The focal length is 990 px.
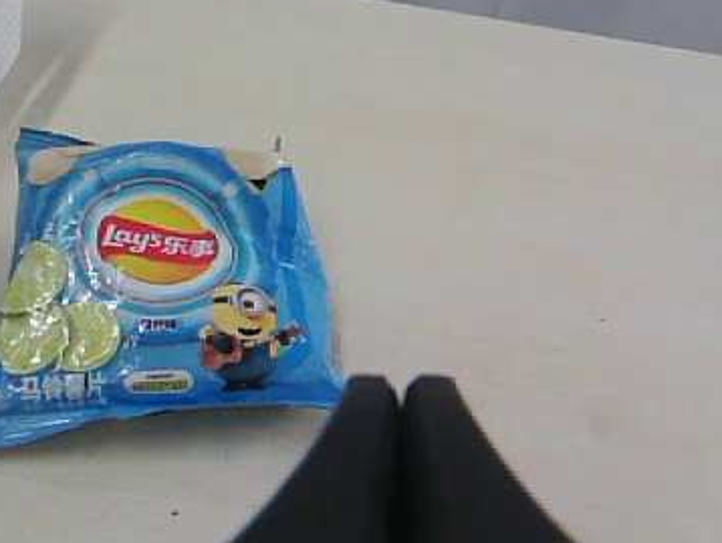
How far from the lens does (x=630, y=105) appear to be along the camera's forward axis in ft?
1.974

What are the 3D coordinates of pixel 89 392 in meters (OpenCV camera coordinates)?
(-0.090, 0.040, 0.335)

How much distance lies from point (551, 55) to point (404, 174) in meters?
0.196

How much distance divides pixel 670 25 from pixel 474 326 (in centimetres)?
43.8

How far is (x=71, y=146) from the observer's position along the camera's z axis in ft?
1.267

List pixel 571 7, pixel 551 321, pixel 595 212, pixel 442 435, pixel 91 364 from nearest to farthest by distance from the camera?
pixel 442 435, pixel 91 364, pixel 551 321, pixel 595 212, pixel 571 7

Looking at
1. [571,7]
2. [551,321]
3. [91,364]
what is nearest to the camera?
[91,364]

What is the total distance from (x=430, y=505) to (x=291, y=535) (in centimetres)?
1.3

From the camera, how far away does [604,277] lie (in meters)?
0.460

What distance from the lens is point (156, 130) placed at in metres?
0.501

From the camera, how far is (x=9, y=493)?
32.6cm

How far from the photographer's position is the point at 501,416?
0.382 meters

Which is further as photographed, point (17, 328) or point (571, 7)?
point (571, 7)

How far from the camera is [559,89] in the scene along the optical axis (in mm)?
605

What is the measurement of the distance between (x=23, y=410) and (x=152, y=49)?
0.294 metres

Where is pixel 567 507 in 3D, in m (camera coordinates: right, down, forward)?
(0.072, 0.082, 0.353)

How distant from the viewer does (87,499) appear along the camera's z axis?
32.8cm

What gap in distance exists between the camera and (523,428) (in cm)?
37.9

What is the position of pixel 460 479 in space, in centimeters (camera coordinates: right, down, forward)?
(0.9, 1.9, 9.1)

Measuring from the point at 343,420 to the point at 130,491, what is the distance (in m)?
0.247

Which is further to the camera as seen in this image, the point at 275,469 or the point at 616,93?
the point at 616,93

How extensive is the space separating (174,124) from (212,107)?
0.089 ft

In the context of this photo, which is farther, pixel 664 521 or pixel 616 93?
pixel 616 93
